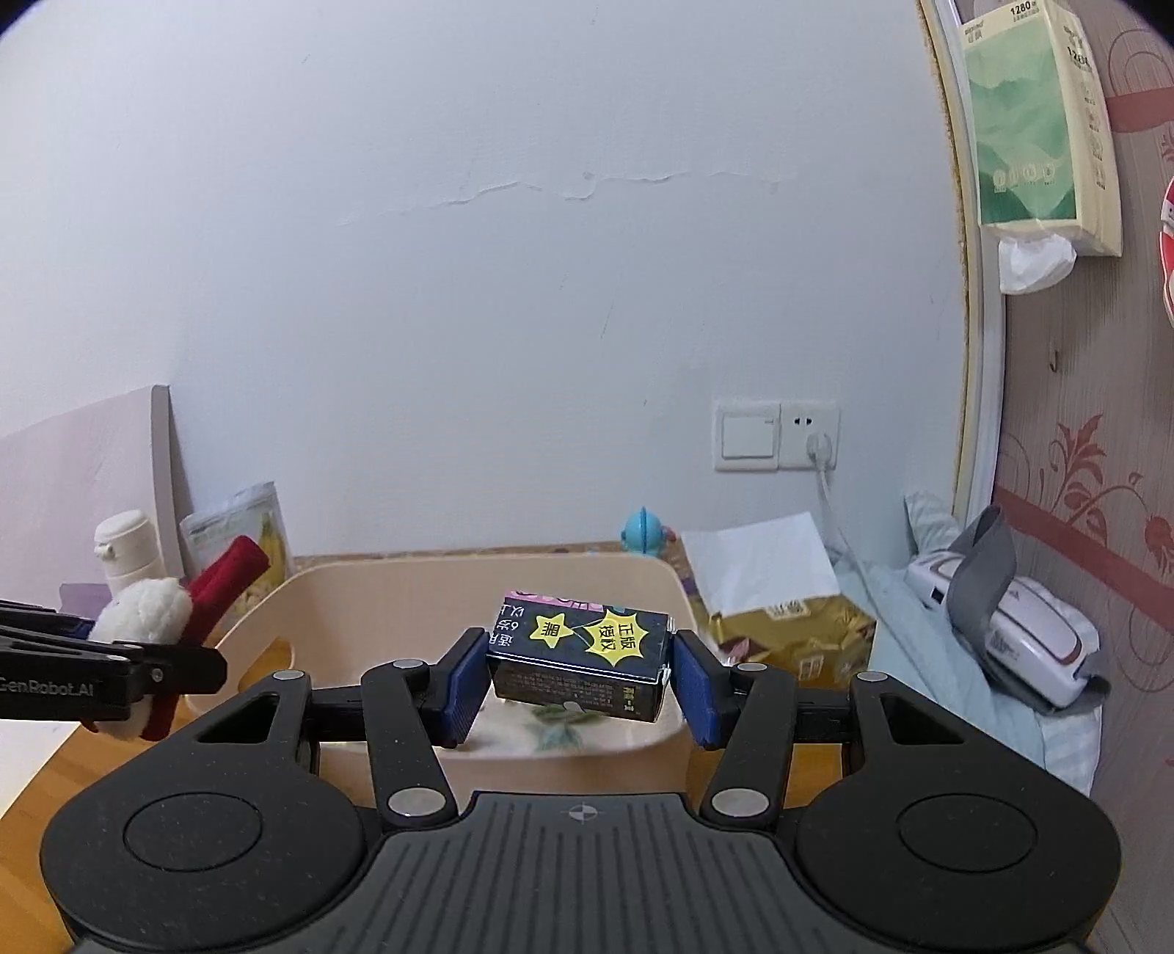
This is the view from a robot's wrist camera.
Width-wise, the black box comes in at 0.025 metres.
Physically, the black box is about 0.042 metres in length.
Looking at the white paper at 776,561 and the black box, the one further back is the white paper.
